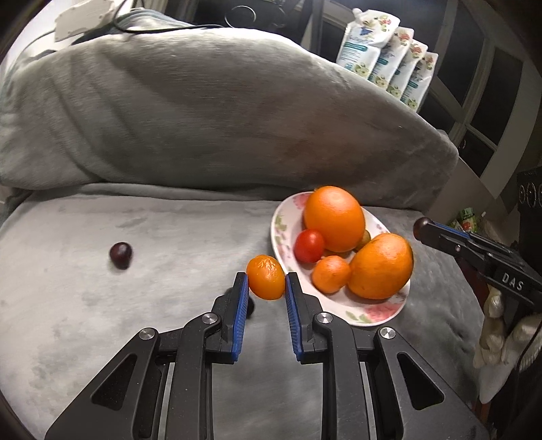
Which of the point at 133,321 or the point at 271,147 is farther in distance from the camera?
the point at 271,147

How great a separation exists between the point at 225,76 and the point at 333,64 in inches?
5.00

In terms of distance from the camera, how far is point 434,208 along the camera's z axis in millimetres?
464

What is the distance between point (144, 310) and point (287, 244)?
146mm

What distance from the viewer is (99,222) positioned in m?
0.174

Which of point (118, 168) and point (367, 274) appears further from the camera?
point (118, 168)

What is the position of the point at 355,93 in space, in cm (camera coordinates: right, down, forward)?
(10.3, -15.3, 19.0)

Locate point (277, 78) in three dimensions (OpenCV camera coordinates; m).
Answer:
(0.010, -0.139, 0.162)

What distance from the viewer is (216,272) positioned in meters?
0.184

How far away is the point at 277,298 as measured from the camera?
120 millimetres

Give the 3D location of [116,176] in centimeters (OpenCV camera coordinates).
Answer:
(-18.5, -5.9, 20.2)

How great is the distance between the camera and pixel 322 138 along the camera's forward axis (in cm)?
22.1

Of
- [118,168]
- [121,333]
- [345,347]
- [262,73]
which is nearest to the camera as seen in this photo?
[345,347]

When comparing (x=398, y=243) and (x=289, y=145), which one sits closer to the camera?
(x=398, y=243)

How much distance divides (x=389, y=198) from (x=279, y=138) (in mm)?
265

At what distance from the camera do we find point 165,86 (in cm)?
14.2

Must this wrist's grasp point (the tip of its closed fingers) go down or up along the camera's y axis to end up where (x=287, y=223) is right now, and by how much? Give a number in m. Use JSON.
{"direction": "up", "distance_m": 0.036}

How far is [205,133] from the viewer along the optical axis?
0.616 ft

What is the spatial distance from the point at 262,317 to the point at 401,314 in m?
0.171

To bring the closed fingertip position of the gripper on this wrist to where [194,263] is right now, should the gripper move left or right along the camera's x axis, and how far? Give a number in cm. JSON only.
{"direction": "left", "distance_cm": 6.7}

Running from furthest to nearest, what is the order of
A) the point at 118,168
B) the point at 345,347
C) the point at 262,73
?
the point at 118,168 > the point at 262,73 > the point at 345,347

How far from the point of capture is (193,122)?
17.6 cm

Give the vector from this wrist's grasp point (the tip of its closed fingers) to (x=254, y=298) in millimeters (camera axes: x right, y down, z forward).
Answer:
(-10, 30, 45)

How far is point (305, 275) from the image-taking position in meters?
0.193

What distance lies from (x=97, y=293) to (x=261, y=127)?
22.3cm

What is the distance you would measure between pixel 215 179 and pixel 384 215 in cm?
30.1

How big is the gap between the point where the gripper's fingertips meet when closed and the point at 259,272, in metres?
0.014
